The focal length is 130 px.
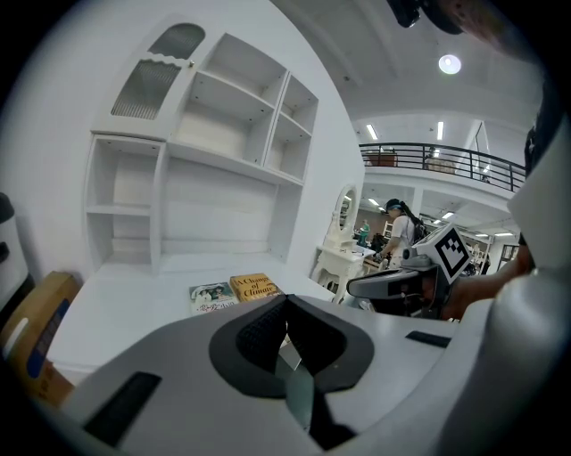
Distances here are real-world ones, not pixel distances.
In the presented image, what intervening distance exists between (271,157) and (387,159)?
4385mm

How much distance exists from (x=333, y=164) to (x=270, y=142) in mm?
1023

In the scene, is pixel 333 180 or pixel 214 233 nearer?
pixel 214 233

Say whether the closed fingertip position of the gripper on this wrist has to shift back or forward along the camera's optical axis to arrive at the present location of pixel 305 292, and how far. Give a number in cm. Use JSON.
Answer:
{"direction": "forward", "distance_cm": 47.9}

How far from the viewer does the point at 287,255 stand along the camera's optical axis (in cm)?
86.5

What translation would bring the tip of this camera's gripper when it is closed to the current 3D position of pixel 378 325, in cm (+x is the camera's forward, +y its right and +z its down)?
(-5.9, 3.9, -0.5)

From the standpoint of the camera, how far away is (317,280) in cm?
159.6

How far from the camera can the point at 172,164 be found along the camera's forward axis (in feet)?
1.72

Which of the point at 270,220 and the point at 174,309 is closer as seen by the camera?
the point at 174,309

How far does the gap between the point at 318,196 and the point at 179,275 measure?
1.25 metres

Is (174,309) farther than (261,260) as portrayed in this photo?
No

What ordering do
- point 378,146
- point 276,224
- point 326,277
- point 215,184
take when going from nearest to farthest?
point 215,184, point 276,224, point 326,277, point 378,146

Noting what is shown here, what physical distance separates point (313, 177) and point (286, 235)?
0.65 metres

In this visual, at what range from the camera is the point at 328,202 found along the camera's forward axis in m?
1.47

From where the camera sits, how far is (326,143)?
1197mm

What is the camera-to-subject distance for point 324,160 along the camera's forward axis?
4.045 feet

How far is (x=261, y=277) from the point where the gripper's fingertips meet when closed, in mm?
514

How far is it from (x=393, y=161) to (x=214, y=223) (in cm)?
471.6

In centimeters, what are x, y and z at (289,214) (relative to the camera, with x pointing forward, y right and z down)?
(86.6, 3.5, -9.6)

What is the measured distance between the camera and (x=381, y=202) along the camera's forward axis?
449.7cm

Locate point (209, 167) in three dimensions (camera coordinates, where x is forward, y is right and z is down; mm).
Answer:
(648, -409, -336)

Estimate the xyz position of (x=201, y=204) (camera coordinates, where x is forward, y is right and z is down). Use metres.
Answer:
(0.672, -0.457, -0.136)

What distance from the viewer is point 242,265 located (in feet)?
2.32

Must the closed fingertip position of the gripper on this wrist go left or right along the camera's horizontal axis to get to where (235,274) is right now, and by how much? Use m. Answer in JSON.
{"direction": "left", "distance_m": 0.238}

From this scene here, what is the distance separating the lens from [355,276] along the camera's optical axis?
1.42 meters

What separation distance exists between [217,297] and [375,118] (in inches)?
233.62

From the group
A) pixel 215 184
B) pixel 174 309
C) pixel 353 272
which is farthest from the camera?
pixel 353 272
